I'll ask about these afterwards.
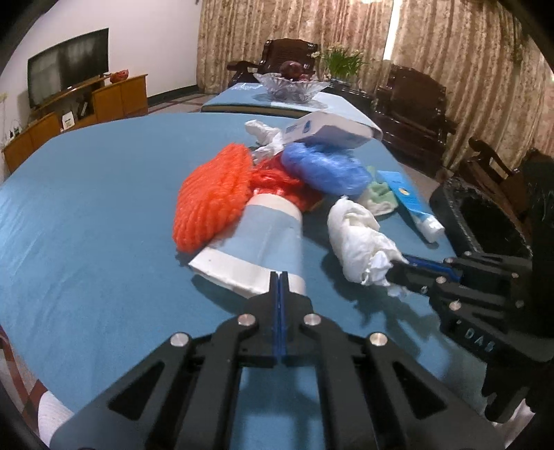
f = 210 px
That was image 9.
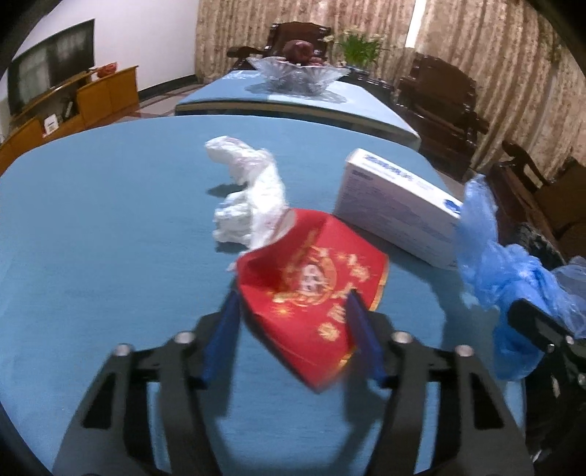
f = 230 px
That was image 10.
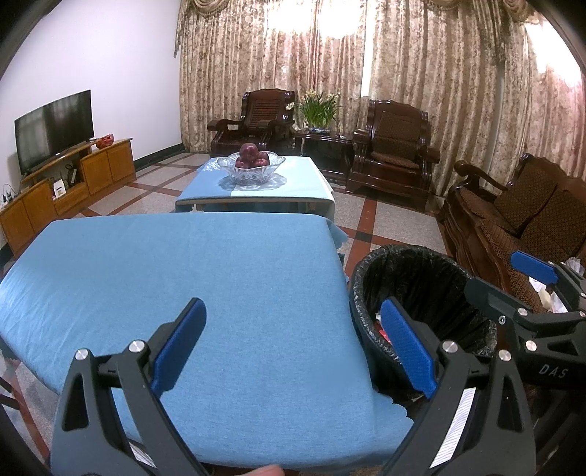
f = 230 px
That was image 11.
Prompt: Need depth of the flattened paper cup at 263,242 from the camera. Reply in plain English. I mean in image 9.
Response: Somewhere near 14.7 cm.

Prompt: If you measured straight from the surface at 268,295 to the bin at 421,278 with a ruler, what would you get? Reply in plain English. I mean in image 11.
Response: I get 38.4 cm.

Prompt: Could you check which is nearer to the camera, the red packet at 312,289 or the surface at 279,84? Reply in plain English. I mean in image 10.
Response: That's the red packet at 312,289.

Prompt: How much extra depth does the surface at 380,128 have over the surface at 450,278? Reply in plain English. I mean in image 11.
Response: Something like 171.9 cm.

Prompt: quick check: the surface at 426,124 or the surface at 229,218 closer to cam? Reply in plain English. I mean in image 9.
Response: The surface at 229,218 is in front.

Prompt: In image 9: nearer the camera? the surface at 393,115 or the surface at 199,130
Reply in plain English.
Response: The surface at 199,130 is the nearer one.

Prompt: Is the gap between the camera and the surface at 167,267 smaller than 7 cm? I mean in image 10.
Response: no

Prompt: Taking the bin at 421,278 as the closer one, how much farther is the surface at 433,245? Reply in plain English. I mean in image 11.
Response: 95.2 cm, approximately.

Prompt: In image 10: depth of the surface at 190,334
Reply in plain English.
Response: Close to 7.3 cm.

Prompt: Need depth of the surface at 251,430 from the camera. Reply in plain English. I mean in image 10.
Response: 8.2 cm or so.

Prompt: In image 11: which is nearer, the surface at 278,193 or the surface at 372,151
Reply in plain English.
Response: That would be the surface at 278,193.

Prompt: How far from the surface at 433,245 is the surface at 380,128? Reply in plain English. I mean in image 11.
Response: Best guess: 148.4 cm.

